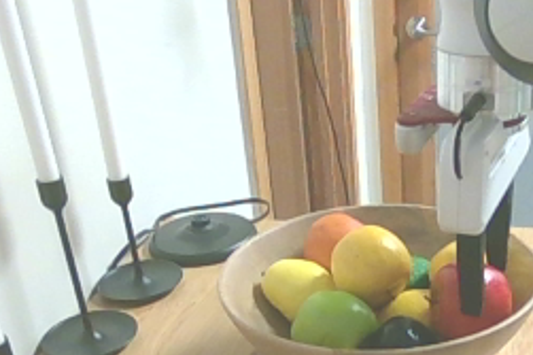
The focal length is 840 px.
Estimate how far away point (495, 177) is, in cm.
67.1
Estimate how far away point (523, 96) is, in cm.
65.2
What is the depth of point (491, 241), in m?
0.796
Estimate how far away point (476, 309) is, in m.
0.735
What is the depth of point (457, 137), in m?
0.609
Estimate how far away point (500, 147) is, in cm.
68.4
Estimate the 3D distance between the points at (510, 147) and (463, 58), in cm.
10.4
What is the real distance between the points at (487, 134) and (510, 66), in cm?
9.3
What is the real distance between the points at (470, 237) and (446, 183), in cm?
7.1
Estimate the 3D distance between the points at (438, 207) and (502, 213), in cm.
15.4
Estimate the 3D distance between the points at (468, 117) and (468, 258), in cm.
13.2
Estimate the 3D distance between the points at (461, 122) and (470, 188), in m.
0.049
